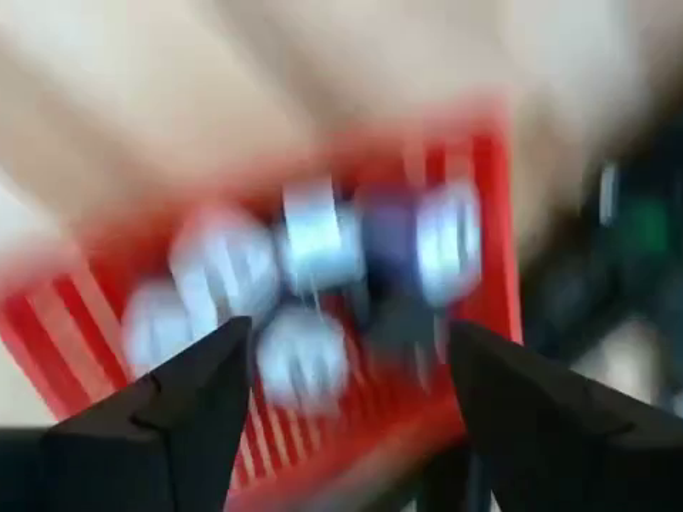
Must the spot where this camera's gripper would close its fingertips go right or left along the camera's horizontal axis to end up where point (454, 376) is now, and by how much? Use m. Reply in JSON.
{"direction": "right", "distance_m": 0.022}

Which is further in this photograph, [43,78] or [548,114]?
[548,114]

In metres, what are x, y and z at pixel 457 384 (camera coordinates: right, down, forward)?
(0.025, 0.028, 0.102)

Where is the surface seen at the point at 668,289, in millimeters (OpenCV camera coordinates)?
(162, 17, 239)

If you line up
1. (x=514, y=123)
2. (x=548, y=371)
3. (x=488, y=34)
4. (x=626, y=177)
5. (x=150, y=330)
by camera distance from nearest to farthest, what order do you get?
(x=548, y=371) < (x=150, y=330) < (x=488, y=34) < (x=514, y=123) < (x=626, y=177)

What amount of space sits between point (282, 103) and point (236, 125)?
1.9 cm

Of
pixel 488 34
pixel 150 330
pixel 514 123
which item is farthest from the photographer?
pixel 514 123

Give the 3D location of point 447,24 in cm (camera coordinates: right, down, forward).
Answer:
(4.0, -8.8, 17.9)

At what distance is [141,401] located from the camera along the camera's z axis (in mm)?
63

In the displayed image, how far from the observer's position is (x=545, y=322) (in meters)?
0.230

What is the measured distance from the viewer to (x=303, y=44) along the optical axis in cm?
16.4

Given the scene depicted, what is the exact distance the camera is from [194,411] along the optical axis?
2.58 inches

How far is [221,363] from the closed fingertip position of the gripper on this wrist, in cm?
3.9

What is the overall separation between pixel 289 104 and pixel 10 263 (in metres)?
0.118

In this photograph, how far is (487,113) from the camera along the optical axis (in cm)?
20.0

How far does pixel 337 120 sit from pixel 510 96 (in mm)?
77

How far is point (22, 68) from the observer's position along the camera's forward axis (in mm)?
139

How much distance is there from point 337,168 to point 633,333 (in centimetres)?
19.1

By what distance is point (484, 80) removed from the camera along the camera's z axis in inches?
7.61

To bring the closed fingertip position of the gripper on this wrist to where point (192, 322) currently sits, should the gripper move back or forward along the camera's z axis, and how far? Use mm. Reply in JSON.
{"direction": "forward", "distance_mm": 26}

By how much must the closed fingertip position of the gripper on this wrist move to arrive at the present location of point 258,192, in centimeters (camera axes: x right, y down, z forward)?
(-3.6, -4.4, 7.1)

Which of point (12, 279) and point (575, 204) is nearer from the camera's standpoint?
point (12, 279)

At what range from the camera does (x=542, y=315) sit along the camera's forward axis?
228 millimetres

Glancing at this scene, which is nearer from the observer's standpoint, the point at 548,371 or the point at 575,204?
the point at 548,371

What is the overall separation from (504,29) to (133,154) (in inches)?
5.95

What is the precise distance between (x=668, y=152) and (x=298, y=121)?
0.515 feet

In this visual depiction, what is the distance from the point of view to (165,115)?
15.8 centimetres
